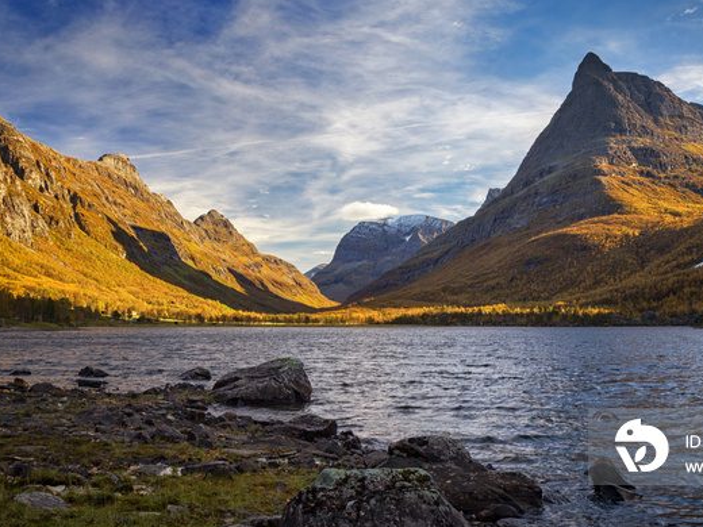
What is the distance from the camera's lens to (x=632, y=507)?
14813 millimetres

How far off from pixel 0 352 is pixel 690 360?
9584cm

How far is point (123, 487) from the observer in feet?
43.3

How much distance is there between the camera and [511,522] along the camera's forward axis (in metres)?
13.8

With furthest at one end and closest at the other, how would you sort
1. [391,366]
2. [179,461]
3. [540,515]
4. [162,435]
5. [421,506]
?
[391,366] > [162,435] > [179,461] > [540,515] > [421,506]

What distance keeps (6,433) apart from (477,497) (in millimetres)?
17908

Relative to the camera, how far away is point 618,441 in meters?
22.5

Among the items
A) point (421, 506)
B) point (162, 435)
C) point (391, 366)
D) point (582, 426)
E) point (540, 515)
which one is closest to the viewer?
point (421, 506)

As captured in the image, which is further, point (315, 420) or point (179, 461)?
point (315, 420)

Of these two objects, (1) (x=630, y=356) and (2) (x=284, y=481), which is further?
(1) (x=630, y=356)

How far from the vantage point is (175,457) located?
1757 centimetres

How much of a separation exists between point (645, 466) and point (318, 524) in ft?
51.2

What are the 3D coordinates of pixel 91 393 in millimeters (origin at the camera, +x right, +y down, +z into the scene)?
(-18292, 9232, 35386)

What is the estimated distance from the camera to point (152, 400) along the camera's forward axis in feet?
109

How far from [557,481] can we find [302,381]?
23.9 m

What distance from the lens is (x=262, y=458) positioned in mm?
18949

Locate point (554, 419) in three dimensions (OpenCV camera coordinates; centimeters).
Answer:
(1179, 905, 2767)

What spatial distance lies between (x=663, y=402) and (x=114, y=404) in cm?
3424

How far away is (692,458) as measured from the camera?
62.7 feet

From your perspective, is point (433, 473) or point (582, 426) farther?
point (582, 426)

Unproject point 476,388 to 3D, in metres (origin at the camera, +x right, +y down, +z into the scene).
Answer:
(10.73, 10.71, 41.11)

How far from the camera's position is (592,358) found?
65919 mm

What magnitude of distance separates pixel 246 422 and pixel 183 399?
8999 mm
